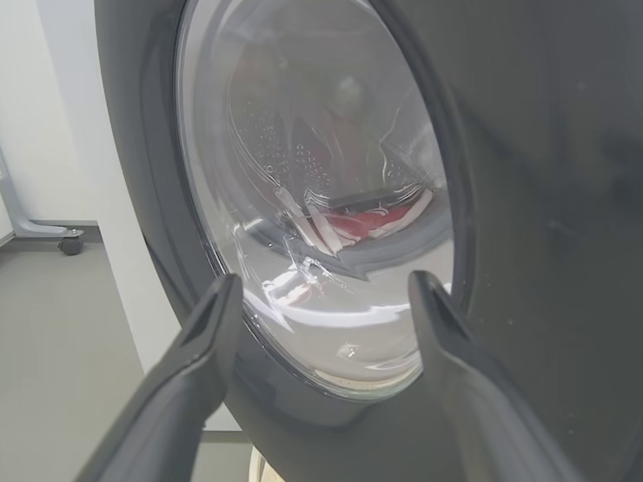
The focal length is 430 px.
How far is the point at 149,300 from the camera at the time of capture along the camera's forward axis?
0.477 m

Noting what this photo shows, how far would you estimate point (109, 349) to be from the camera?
27.62 inches

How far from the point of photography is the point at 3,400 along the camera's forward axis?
2.004 ft

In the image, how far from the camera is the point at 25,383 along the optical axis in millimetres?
640

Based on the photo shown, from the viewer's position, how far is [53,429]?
0.577m

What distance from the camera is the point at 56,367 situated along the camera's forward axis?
66.6cm

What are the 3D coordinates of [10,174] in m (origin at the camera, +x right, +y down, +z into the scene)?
(-0.660, -0.140, 0.882)

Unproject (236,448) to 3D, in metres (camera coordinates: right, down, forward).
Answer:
(-0.110, 0.271, 0.578)

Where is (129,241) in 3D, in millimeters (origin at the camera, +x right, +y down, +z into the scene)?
(-197, 0, 438)

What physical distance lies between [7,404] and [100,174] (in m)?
0.426

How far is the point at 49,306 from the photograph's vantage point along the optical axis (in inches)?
31.04

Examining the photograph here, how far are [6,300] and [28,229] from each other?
182 millimetres

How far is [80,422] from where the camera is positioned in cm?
58.7

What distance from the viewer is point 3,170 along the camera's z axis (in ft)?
2.849
